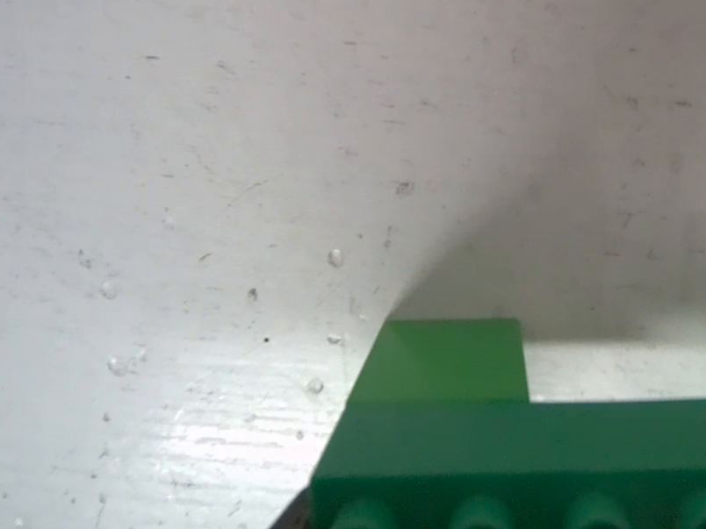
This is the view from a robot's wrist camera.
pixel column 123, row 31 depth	13.9 centimeters
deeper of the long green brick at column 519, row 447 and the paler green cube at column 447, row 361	the paler green cube
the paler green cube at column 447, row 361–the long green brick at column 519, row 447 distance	3.3 centimeters
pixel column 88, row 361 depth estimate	15.9 centimeters
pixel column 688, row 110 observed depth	11.7 centimeters
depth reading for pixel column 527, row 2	11.9 centimeters
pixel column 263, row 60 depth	13.4 centimeters
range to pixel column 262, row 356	15.1 centimeters
